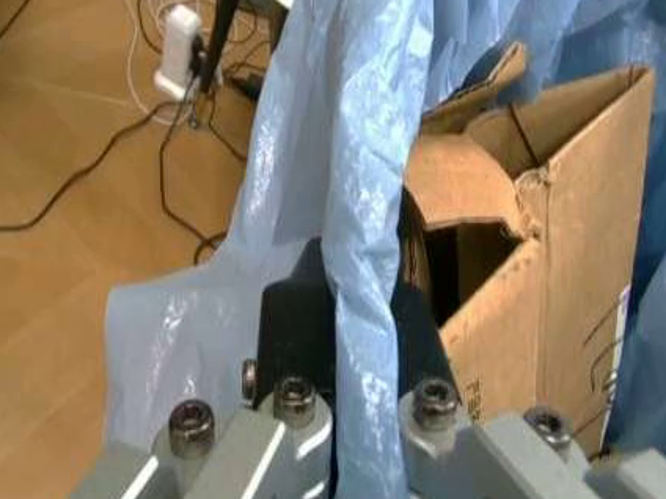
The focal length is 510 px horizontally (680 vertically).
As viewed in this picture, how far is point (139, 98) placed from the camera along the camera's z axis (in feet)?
4.198

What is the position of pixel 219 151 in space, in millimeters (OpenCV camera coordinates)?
(-290, -187, 1292)

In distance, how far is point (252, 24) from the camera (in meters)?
1.601

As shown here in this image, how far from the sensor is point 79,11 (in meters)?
1.350

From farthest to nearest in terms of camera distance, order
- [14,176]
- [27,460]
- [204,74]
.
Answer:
[204,74], [14,176], [27,460]

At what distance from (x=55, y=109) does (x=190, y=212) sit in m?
0.377

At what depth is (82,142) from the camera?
1.150 metres

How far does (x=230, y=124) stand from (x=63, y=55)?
439 millimetres

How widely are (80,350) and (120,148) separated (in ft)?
1.359

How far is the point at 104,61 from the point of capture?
129.5cm

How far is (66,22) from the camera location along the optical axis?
1.315 meters

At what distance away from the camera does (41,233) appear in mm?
1005

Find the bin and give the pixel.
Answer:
(343, 126)

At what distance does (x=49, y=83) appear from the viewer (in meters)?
1.196

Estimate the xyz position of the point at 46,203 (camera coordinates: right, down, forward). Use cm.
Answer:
(-60.9, -7.4, 104.2)

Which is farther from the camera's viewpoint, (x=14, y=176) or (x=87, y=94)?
(x=87, y=94)

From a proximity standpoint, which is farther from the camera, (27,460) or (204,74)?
(204,74)

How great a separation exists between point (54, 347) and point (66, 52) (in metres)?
0.647
